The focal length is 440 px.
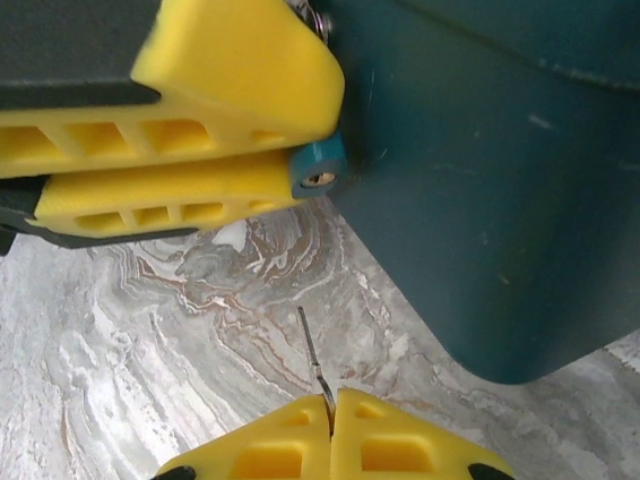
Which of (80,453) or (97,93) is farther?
(80,453)

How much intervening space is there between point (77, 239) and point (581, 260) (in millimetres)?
111

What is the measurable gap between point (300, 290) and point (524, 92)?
0.444 ft

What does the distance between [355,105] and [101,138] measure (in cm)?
5.4

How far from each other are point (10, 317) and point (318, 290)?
19.7 centimetres

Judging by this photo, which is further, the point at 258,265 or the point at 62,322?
the point at 62,322

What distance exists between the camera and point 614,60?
47 millimetres

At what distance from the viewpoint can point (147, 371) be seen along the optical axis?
190mm

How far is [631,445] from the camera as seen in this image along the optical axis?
11.0cm

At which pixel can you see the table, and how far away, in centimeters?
[97,351], 21.0 centimeters

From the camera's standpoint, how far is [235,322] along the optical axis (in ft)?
0.609

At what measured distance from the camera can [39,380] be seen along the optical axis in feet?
0.704

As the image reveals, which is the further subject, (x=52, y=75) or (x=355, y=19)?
(x=355, y=19)

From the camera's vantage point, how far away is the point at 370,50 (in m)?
0.090

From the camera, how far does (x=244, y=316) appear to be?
7.31 inches

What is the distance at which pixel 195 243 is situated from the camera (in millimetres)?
226

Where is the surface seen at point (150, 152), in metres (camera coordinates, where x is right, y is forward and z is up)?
(-0.031, 0.082, 0.016)

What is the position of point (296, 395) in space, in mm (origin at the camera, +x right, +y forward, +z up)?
(-8, 155, -55)

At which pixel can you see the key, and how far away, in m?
(312, 356), 0.159 m
